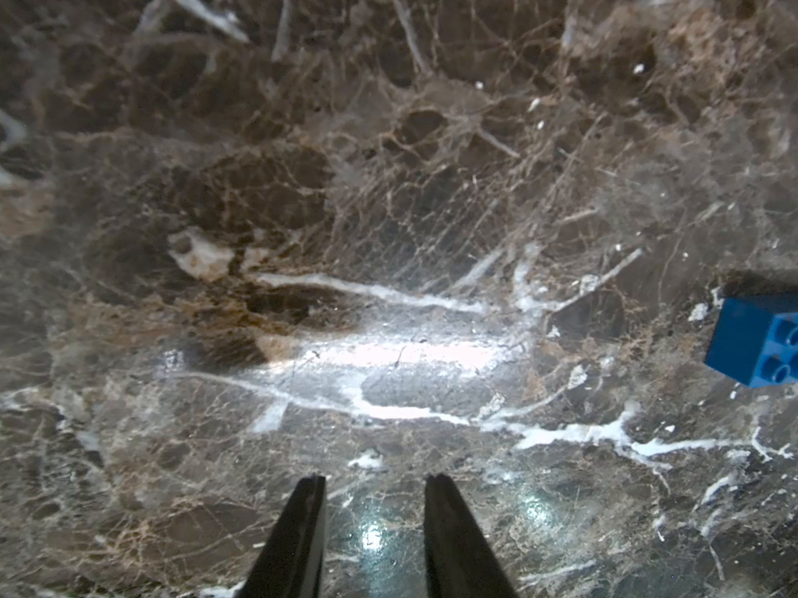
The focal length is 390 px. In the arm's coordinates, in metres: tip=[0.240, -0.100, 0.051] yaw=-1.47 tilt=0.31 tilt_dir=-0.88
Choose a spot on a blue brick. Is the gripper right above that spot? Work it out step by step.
Blue brick: pixel (778, 337)
Spot straight below the gripper: (341, 392)
Gap right in the picture ≈ 0.178 m
Gap up in the picture ≈ 0.008 m
Picture right, in the arm's axes = (cos(yaw), sin(yaw)) = (cos(-1.47), sin(-1.47)) = (0.101, -0.995)
Picture up, in the arm's axes = (-sin(yaw), cos(yaw)) = (0.995, 0.101)
Move = gap right × picture right + gap up × picture up = 0.178 × (0.101, -0.995) + 0.008 × (0.995, 0.101) = (0.026, -0.176) m
Goal = tip + move = (0.240, -0.100) + (0.026, -0.176) = (0.266, -0.276) m
Length of the move = √(0.026² + (-0.176)²) = 0.178 m
Lined up (within 0.02 m)? 0.178 ≥ 0.02, so no
